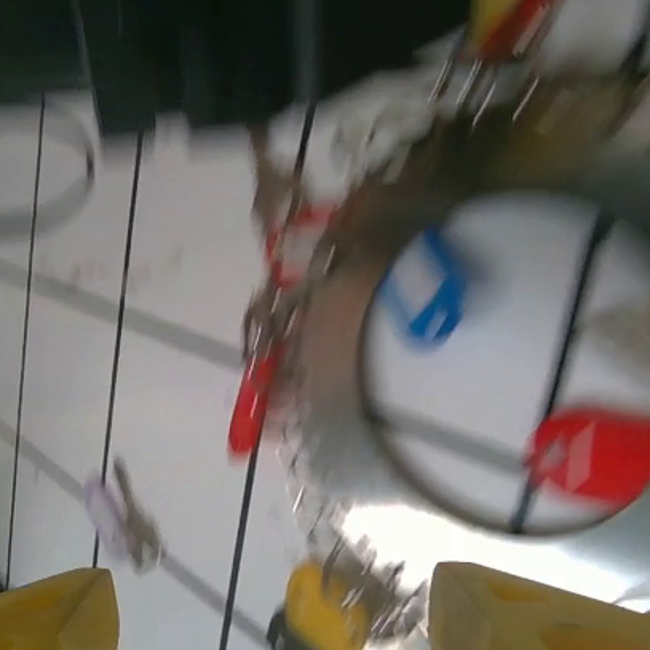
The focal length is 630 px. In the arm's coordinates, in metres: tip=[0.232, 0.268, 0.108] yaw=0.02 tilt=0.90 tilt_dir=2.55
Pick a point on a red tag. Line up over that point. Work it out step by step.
Red tag: pixel (601, 454)
Where the gripper would land: (545, 494)
Gap right in the image ≈ 0.014 m
Gap up in the image ≈ 0.012 m
Image right, in the arm's axes = (cos(yaw), sin(yaw)) = (cos(0.02), sin(0.02)) = (1.000, 0.020)
Image up, in the arm's axes = (-sin(yaw), cos(yaw)) = (-0.020, 1.000)
Move = gap right × image right + gap up × image up = 0.014 × (1.000, 0.020) + 0.012 × (-0.020, 1.000) = (0.014, 0.012) m
New position = tip + move = (0.232, 0.268) + (0.014, 0.012) = (0.246, 0.280) m
Length of the move = √(0.014² + 0.012²) = 0.018 m
Lined up to begin with (within 0.02 m)? 0.018 < 0.02, so yes
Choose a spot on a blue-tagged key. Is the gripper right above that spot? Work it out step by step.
Blue-tagged key: pixel (424, 285)
Where the gripper would land: (545, 494)
Gap right in the image ≈ -0.032 m
Gap up in the image ≈ 0.057 m
Image right, in the arm's axes = (cos(yaw), sin(yaw)) = (cos(0.02), sin(0.02)) = (1.000, 0.020)
Image up, in the arm's axes = (-sin(yaw), cos(yaw)) = (-0.020, 1.000)
Move = gap right × image right + gap up × image up = -0.032 × (1.000, 0.020) + 0.057 × (-0.020, 1.000) = (-0.033, 0.056) m
New position = tip + move = (0.232, 0.268) + (-0.033, 0.056) = (0.199, 0.324) m
Length of the move = √((-0.033)² + 0.056²) = 0.065 m
Lined up (within 0.02 m)? 0.065 ≥ 0.02, so no
